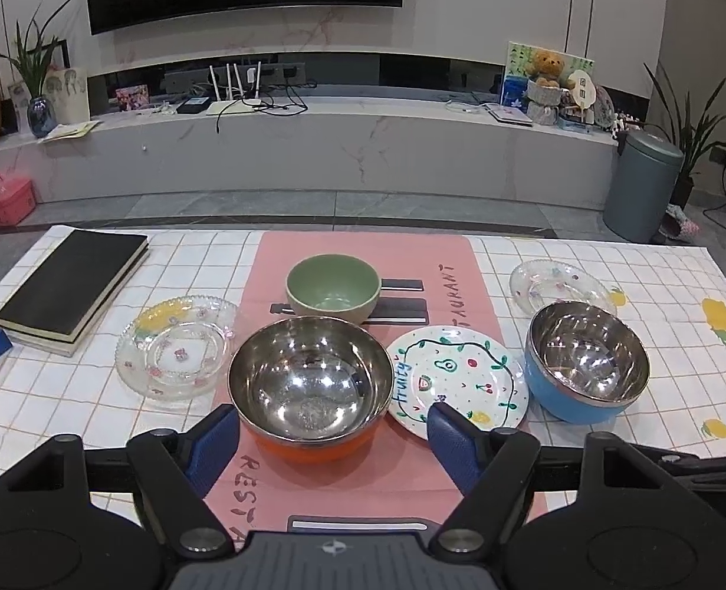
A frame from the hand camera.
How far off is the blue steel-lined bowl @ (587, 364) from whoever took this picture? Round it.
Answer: 38 centimetres.
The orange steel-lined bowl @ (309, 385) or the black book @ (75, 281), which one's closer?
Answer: The orange steel-lined bowl.
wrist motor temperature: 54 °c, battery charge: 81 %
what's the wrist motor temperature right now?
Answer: 54 °c
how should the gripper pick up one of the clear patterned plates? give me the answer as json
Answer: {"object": "clear patterned plate", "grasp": "by the rim", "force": "gentle", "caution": "it may be breakable, so lift slowly and keep it level"}
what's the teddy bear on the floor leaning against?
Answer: it's not on the floor, it's up on the ledge
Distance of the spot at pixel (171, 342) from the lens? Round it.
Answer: 43 centimetres.
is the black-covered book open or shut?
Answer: shut
